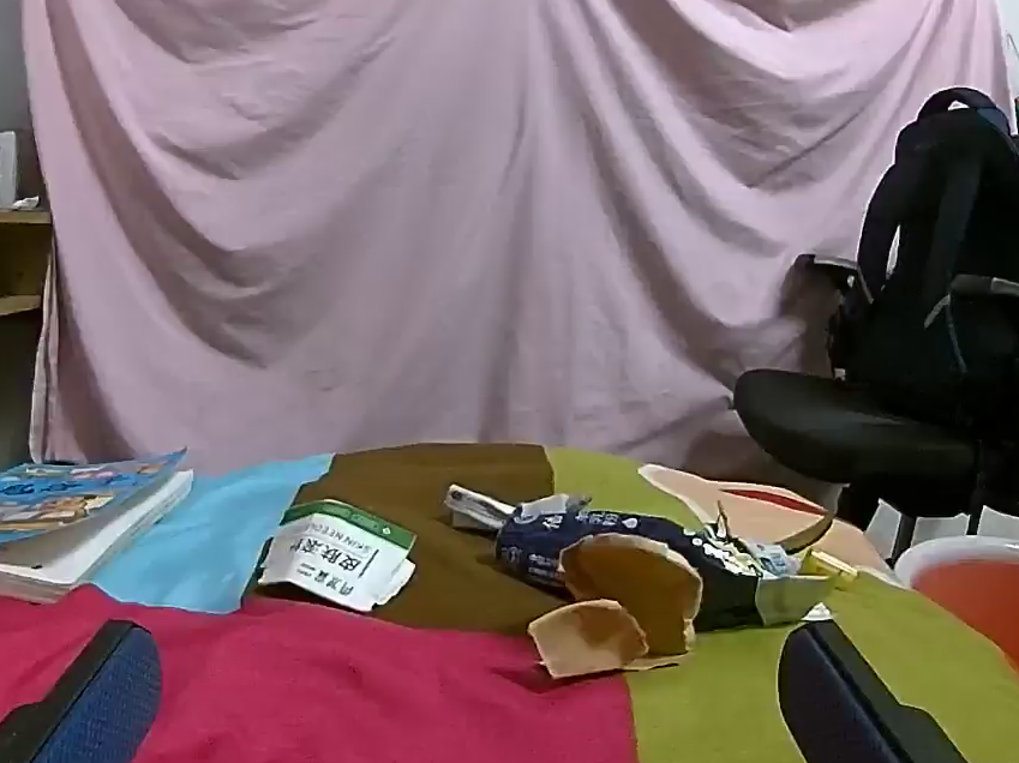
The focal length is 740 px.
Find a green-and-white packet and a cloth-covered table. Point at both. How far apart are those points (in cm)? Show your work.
Green-and-white packet: at (333, 562), depth ≈ 29.8 cm
Cloth-covered table: at (363, 760), depth ≈ 19.7 cm
Gap in the image plane ≈ 4.7 cm
Depth gap = 29.8 - 19.7 = 10.1 cm
Distance = √(gap in the image plane² + depth gap²) = √(4.7² + 10.1²) = 11.1 cm
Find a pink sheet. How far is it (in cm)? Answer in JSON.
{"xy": [493, 149], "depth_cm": 116.4}
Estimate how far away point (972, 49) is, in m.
1.113
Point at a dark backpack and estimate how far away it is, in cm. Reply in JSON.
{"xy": [969, 198], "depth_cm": 73.5}
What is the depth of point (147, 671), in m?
0.105
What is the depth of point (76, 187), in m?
1.034
